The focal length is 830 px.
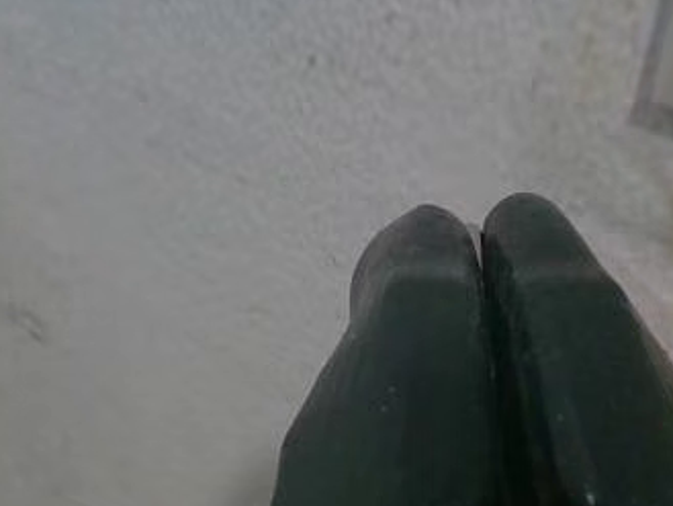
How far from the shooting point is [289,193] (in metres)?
0.184

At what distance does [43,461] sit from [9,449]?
2.5cm

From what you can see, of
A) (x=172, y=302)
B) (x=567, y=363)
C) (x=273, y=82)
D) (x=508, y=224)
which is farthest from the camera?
(x=172, y=302)

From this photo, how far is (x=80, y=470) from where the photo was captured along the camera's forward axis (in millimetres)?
321

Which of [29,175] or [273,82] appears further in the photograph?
[29,175]

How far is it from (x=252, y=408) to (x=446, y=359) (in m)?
0.172

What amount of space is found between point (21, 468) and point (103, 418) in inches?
3.53

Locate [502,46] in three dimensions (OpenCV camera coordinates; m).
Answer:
(0.029, -0.036, 0.140)

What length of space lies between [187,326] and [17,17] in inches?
3.53

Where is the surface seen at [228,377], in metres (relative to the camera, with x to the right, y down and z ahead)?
(-0.029, 0.033, 0.233)

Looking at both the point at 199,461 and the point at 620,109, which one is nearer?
the point at 620,109

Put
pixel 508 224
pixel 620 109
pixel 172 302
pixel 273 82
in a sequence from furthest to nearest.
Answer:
1. pixel 172 302
2. pixel 273 82
3. pixel 620 109
4. pixel 508 224

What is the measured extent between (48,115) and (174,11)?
0.200 feet

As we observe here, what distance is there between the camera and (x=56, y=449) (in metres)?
0.326

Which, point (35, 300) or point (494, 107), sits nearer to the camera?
point (494, 107)

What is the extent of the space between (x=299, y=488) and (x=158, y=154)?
0.150 metres

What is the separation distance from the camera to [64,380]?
0.292 m

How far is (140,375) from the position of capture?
0.853 ft

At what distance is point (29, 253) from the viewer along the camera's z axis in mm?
262

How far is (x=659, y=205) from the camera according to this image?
0.448ft

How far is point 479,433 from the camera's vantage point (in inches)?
2.48

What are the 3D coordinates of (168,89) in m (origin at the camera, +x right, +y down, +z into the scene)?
(-0.038, -0.037, 0.188)

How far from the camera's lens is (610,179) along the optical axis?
14.0 cm
